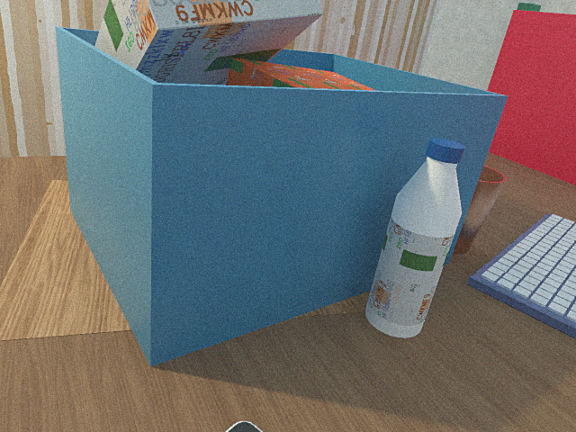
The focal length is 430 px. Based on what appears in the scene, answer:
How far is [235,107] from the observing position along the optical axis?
0.941ft

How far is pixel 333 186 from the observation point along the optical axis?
37.6 cm

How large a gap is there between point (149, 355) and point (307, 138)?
0.693 ft

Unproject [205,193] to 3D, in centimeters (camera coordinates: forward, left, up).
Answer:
(30.3, 5.8, 1.6)

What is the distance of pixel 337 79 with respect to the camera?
0.503m

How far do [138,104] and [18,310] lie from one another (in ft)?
0.766

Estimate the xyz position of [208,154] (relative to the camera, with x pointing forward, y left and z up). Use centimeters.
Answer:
(29.0, 5.4, 4.2)

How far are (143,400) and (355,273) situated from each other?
0.775 ft

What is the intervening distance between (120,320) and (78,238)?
0.162 metres

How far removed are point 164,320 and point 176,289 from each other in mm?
28

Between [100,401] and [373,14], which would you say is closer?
[100,401]

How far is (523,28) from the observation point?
42.67 inches

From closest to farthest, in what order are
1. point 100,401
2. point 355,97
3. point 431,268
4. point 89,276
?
1. point 100,401
2. point 355,97
3. point 431,268
4. point 89,276

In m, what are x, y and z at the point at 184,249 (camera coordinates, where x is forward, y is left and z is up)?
(0.313, 0.075, -0.025)

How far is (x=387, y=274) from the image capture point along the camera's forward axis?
40.3 centimetres

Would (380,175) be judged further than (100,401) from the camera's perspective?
Yes

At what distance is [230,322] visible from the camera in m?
0.375

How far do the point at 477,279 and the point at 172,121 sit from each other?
415mm

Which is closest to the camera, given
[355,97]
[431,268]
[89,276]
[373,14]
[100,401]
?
[100,401]

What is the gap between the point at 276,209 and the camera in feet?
1.143

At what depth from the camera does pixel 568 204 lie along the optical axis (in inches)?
34.37

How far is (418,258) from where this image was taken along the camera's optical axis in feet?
1.251

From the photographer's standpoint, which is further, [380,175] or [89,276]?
[89,276]
